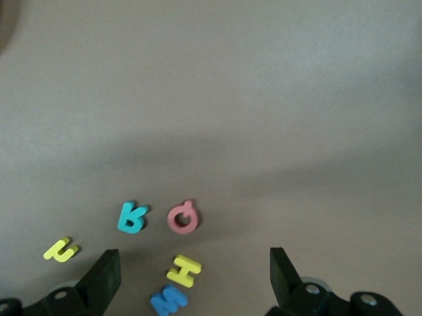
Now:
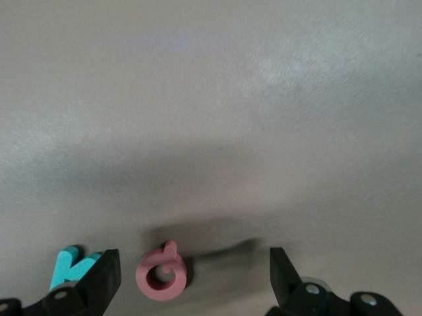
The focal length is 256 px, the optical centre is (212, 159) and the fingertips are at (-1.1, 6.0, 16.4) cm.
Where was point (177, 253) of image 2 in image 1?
[192, 206]
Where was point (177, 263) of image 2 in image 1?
[192, 211]
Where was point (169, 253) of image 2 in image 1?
[187, 205]
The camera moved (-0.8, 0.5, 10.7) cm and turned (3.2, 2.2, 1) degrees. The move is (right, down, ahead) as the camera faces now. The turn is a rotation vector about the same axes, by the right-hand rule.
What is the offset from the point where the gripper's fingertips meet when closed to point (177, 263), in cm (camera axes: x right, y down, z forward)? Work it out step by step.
Match in image 1: (192, 211)
Lens distortion: small
Without the rotation = (192, 211) rotated by (-3.2, -2.2, -1) degrees = (183, 227)
Disparity in y = 227 - 263 = -36 px
Pixels from centre = 227 - 159 = 68 px
Depth = (focal length · move down - pixels from centre · move ahead) / disparity = (256 · 0.5 - 68 · 10.7) / (-36) = (128 - 727.6) / (-36) = -599.6 / (-36) = 16.7 cm
Right of the camera = (x - centre x) · depth / focal length = (177 - 212) · 16.7 / 256 = -2.3 cm
Down from the camera = (y - centre y) · depth / focal length = (263 - 159) · 16.7 / 256 = 6.8 cm
Offset = (right, down, depth) - fingertips = (-2.3, 6.8, 16.7) - (-1.1, 6.0, 16.4) = (-1.2, 0.8, 0.3) cm
Between the fingers? yes
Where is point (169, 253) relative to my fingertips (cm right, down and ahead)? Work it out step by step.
Match in image 1: (187, 205)
Lens distortion: small
Without the rotation = (187, 205) rotated by (-3.2, -2.2, -1) degrees = (178, 221)
Disparity in y = 221 - 253 = -32 px
Pixels from centre = 221 - 159 = 62 px
Depth = (focal length · move down - pixels from centre · move ahead) / disparity = (256 · 0.5 - 62 · 10.7) / (-32) = (128 - 663.4) / (-32) = -535.4 / (-32) = 16.7 cm
Right of the camera = (x - centre x) · depth / focal length = (169 - 212) · 16.7 / 256 = -2.8 cm
Down from the camera = (y - centre y) · depth / focal length = (253 - 159) · 16.7 / 256 = 6.1 cm
Offset = (right, down, depth) - fingertips = (-2.8, 6.1, 16.7) - (-1.1, 6.0, 16.4) = (-1.7, 0.1, 0.3) cm
Between the fingers? yes
